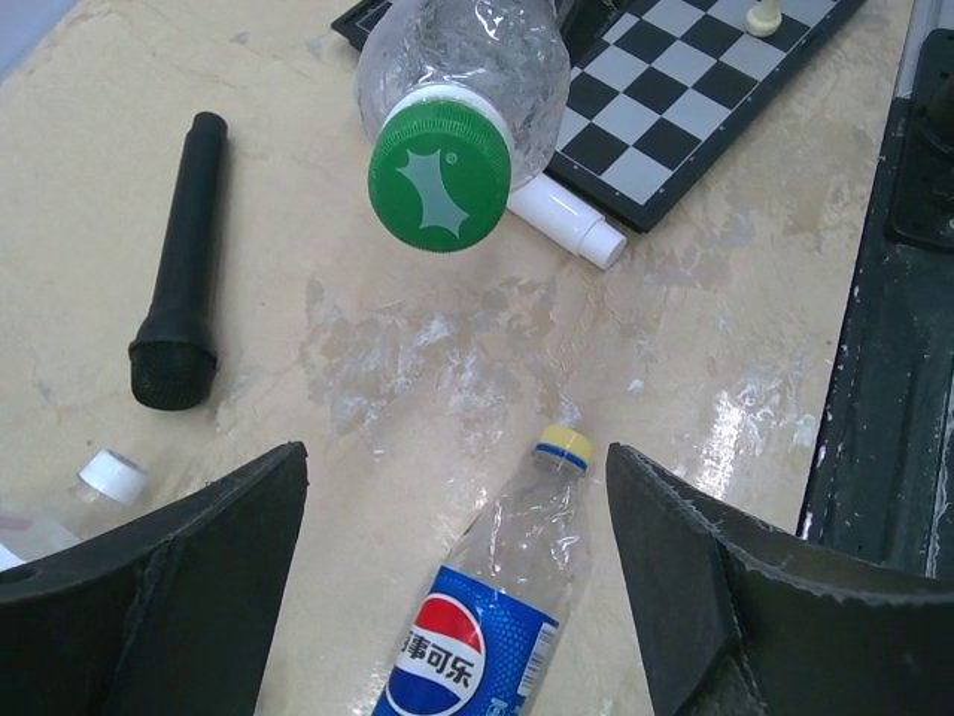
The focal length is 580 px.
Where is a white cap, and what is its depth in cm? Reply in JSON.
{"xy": [111, 473], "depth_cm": 30.3}
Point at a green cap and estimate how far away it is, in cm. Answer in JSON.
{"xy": [438, 175], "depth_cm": 11.5}
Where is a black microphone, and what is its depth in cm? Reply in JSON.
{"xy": [173, 358], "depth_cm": 33.9}
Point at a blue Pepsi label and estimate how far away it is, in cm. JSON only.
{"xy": [474, 652], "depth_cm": 25.9}
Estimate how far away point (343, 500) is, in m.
0.34
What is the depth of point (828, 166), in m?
0.41
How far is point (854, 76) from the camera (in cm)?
44.2
